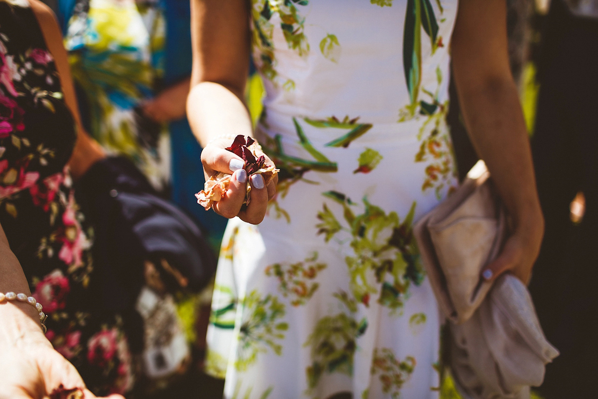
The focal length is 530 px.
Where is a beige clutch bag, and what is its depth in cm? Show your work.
Location: (461, 243)
Opposite edges: (448, 317), (478, 162)
Size in pixels = sqrt((478 - 448)^2 + (317 - 162)^2) = 158 px
Physical size ≈ 23.0 cm
Distance = focal length * physical size / size in pixels = 530 * 23.0 / 158 = 77.2 cm
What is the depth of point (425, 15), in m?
0.711
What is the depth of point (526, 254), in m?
0.796
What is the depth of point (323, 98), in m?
0.745
